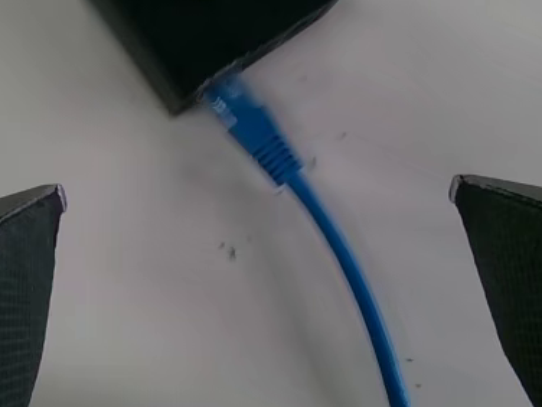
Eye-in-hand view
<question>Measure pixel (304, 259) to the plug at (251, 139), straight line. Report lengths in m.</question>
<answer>0.033 m.</answer>
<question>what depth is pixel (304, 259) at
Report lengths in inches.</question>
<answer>5.8 in.</answer>
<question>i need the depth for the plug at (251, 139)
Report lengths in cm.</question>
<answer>14.4 cm.</answer>
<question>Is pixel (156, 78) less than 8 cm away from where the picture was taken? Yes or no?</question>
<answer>No.</answer>
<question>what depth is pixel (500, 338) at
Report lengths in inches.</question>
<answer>3.7 in.</answer>
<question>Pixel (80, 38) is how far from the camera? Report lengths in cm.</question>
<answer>13.7 cm.</answer>
